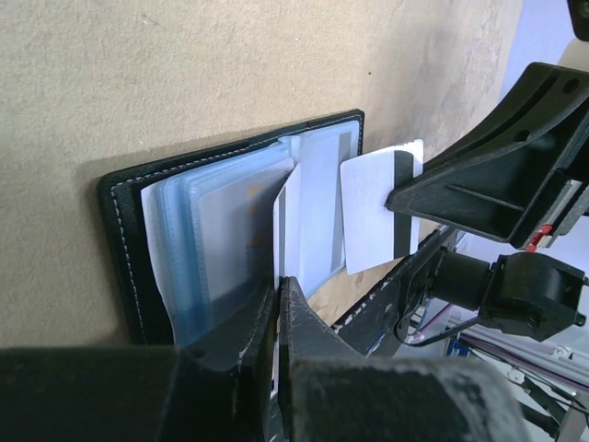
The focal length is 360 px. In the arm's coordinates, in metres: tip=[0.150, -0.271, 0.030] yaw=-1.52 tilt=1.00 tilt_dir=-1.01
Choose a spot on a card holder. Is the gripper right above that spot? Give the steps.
Card holder: at (175, 192)
Where the gripper would land: (260, 276)
Offset right in the picture ≈ -0.037 m
Offset up in the picture ≈ 0.048 m
Picture right, in the arm's axes = (cos(yaw), sin(yaw)) = (cos(-1.52), sin(-1.52)) = (0.051, -0.999)
Picture up, in the arm's axes = (-sin(yaw), cos(yaw)) = (0.999, 0.051)
Move = offset right · picture right + offset up · picture up = -0.037 · (0.051, -0.999) + 0.048 · (0.999, 0.051) = (0.046, 0.039) m
Goal = tip + move = (0.150, -0.271) + (0.046, 0.039) = (0.196, -0.232) m
Distance to move = √(0.046² + 0.039²) = 0.060 m
Lined up (within 0.02 m)? 0.060 ≥ 0.02, so no
